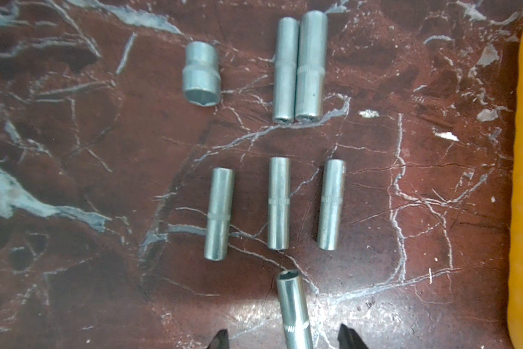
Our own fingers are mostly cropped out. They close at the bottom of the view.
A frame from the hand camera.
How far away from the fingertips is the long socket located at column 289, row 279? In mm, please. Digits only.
34

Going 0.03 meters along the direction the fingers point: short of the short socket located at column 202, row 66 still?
Yep

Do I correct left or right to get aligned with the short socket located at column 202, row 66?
left

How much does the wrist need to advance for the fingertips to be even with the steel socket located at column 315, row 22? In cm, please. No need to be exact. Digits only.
8

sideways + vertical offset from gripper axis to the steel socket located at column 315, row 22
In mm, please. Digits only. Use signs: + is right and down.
[15, -110]

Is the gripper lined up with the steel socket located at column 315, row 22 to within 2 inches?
Nope

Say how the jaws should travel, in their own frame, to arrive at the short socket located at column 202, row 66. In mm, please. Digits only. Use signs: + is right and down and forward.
[-39, -91, 66]

